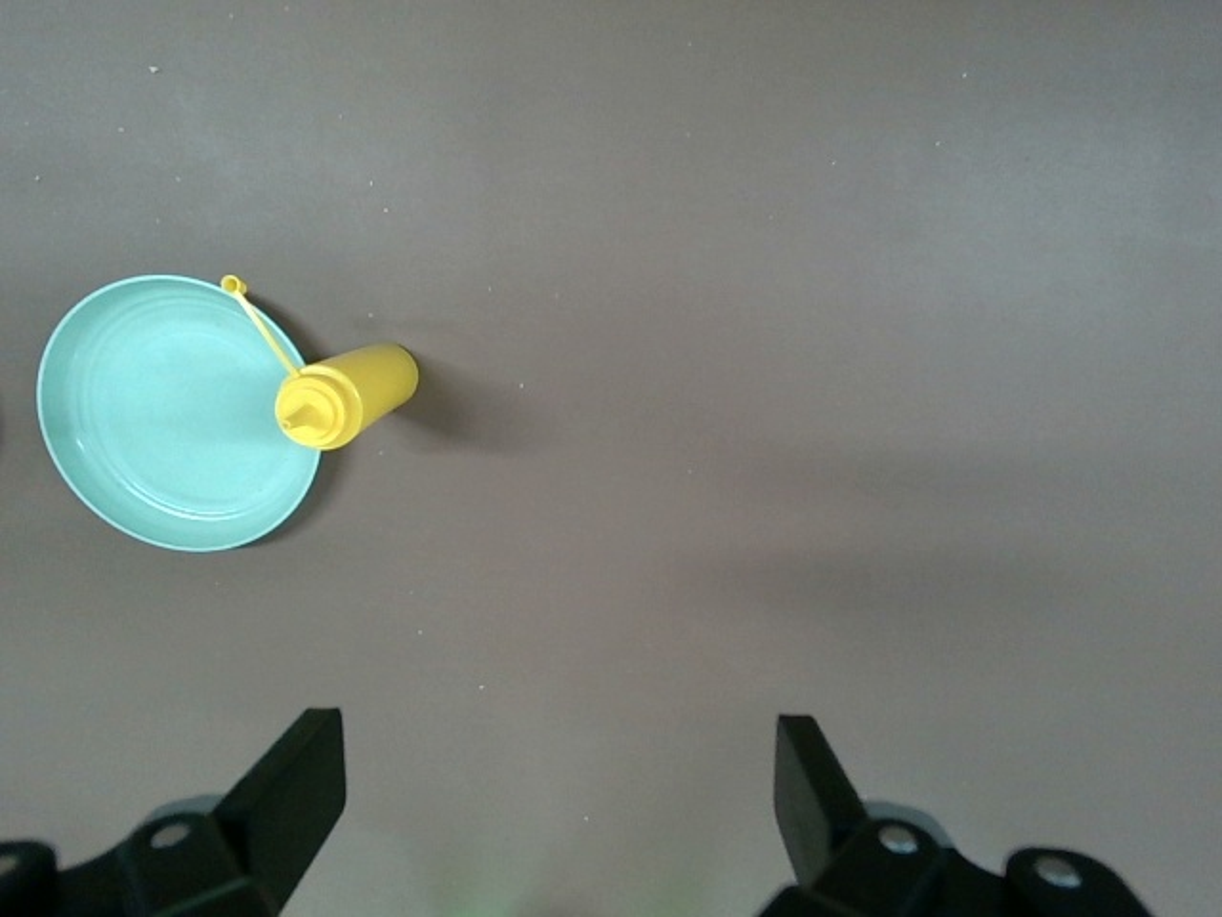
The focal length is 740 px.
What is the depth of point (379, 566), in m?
0.575
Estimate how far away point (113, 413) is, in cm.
53.5
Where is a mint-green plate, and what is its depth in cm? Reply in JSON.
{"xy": [159, 377], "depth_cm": 53.1}
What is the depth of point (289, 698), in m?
0.602
